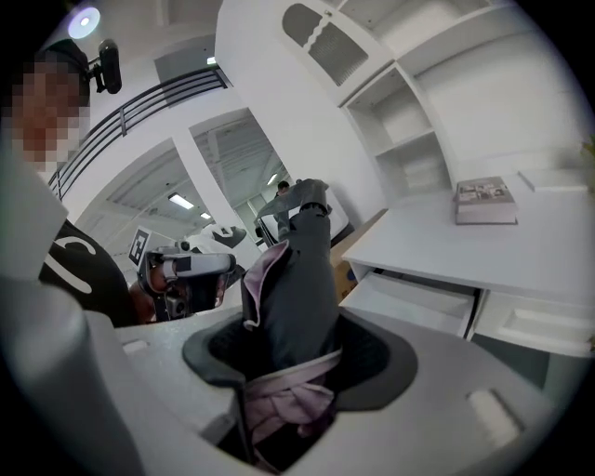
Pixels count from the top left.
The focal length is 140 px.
- Seen from the camera, which is farther off, the surface at 423,288 or the surface at 265,196? Use a full sentence.
- Depth comparison of the surface at 423,288 and the surface at 265,196: the farther is the surface at 265,196.
- I want to know how far the drawer at 418,302 is from the camera. Use a full sentence.
- The depth of the drawer at 418,302 is 13.2 in.
- How far is the surface at 214,214 to the drawer at 418,302? Use a full sentence.
- Measured in 3D, the distance from the surface at 214,214 to the drawer at 418,302 is 63.9 in.
